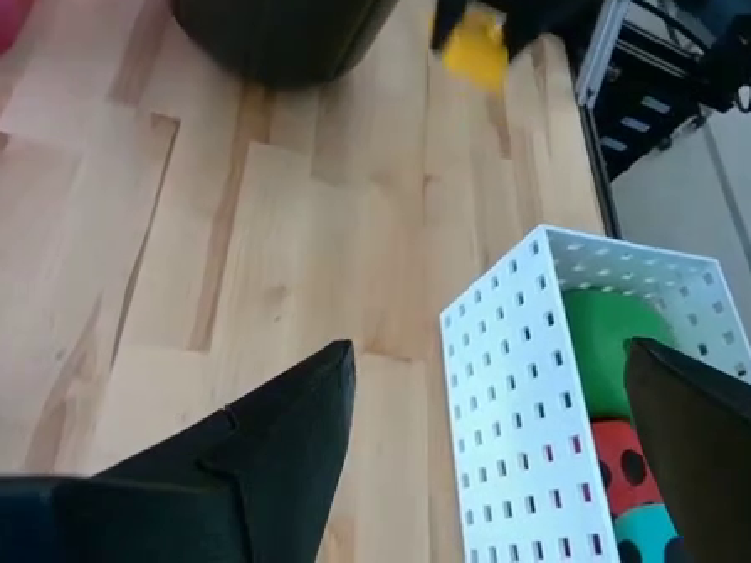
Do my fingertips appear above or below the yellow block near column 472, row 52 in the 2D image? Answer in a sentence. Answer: The fingertips appear below the yellow block near column 472, row 52 in the 2D image.
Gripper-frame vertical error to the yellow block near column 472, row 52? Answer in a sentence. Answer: You'd move 0.06 m up.
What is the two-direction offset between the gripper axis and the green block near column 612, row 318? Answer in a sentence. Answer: Move the gripper 0.09 m right and 0.09 m down.
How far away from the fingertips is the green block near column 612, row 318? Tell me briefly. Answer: 0.24 m.
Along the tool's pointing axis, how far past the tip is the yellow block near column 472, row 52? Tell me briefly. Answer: About 0.20 m.
